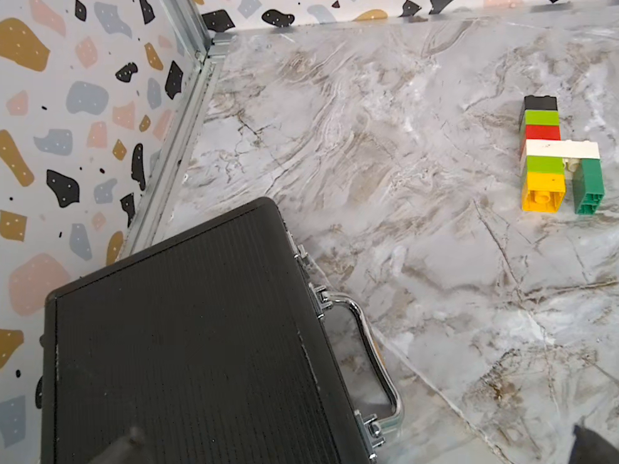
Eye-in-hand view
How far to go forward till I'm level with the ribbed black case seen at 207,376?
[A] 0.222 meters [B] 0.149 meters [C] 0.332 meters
[B] 0.149 meters

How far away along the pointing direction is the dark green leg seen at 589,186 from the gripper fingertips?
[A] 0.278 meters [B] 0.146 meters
[A] 0.278 meters

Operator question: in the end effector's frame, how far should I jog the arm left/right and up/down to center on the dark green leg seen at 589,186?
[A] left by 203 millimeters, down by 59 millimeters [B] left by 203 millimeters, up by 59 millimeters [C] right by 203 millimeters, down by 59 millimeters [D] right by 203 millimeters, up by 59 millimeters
[C] right by 203 millimeters, down by 59 millimeters

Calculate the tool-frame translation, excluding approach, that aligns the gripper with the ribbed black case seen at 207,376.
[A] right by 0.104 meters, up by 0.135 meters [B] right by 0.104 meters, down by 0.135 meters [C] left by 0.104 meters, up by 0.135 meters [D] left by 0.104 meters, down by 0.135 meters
[D] left by 0.104 meters, down by 0.135 meters

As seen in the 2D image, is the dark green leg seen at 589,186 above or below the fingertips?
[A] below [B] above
[B] above

